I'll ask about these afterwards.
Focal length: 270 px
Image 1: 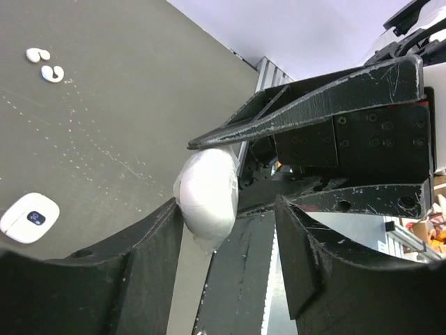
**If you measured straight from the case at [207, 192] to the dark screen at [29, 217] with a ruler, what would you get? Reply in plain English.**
I'd say 279 mm.

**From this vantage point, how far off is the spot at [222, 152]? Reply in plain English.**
The camera is 151 mm from the spot at [222, 152].

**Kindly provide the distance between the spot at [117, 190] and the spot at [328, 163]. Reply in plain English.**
~305 mm

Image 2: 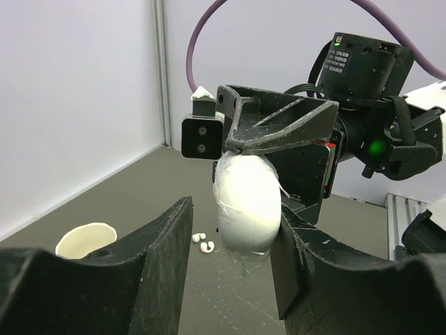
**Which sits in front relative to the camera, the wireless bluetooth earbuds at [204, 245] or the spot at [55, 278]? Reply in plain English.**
The nearer one is the spot at [55, 278].

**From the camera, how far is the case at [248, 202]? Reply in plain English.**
Depth: 103 mm.

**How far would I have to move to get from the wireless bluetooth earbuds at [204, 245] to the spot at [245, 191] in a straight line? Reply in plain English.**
Looks like 467 mm.

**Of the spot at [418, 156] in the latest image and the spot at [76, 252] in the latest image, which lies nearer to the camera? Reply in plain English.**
Going with the spot at [418, 156] in the latest image.

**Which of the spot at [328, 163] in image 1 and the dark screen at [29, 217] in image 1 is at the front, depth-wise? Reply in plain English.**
The spot at [328, 163] in image 1, by the look of it.

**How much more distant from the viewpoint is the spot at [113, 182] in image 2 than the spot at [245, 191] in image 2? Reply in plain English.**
Approximately 638 mm.

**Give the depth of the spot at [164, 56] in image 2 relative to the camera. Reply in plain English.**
I'd say 848 mm.

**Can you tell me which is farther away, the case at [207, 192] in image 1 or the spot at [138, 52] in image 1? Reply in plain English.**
The spot at [138, 52] in image 1 sits farther back.

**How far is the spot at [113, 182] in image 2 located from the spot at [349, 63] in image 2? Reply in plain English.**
I'd say 674 mm.

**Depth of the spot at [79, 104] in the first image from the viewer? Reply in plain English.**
Its depth is about 401 mm.

